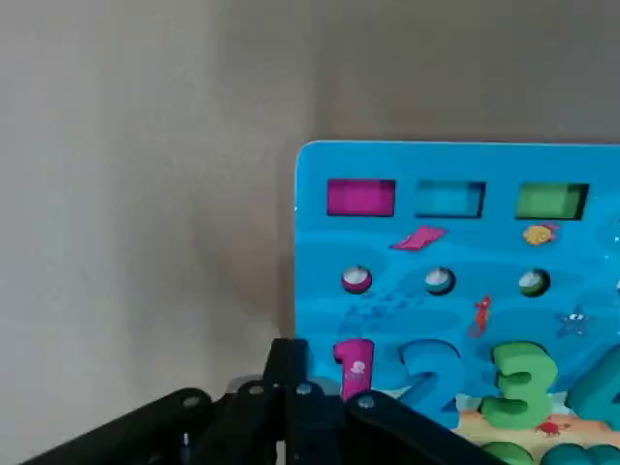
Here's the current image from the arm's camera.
Distance between pixel [251, 24] and the board at [581, 160] please
Roughly is fine. -> roughly 13 centimetres
Given 30 centimetres, is the board at [581, 160] nearer the camera than that? Write 1 for yes and 0 for no. -> 1
I need to know which of pixel [296, 99] and pixel [421, 409] is farther from the camera. -> pixel [421, 409]
